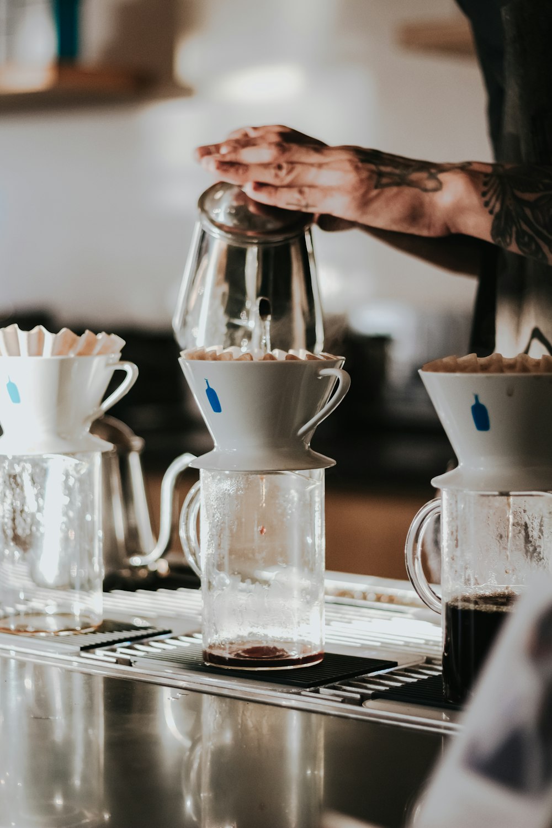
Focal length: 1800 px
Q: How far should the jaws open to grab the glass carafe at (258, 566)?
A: 0.09 m.
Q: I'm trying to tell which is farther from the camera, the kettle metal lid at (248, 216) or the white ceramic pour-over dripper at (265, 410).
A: The kettle metal lid.
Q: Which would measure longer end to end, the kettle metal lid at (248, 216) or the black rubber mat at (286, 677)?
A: The black rubber mat.
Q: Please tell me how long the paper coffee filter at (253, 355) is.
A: 0.11 m.
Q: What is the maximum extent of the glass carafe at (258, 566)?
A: 0.14 m.
